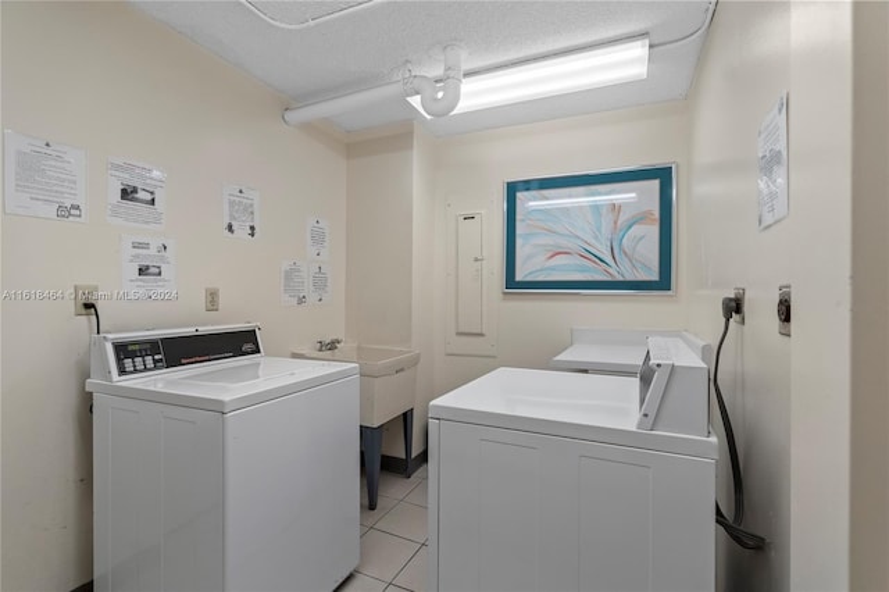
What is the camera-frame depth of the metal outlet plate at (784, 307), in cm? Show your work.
Edges: (784, 284), (784, 336)
Real size parallel to the image plane ≈ 11.6 cm
Size in the image = 336 − 284 = 52 px
Focal length ≈ 390 px
Distance = focal length × real size ÷ size in the image = 390 × 11.6 ÷ 52 = 87.0 cm
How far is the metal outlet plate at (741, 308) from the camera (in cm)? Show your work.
Edges: (739, 287), (739, 324)
Real size parallel to the image plane ≈ 12.0 cm
Size in the image = 324 − 287 = 37 px
Distance = focal length × real size ÷ size in the image = 390 × 12.0 ÷ 37 = 126.5 cm
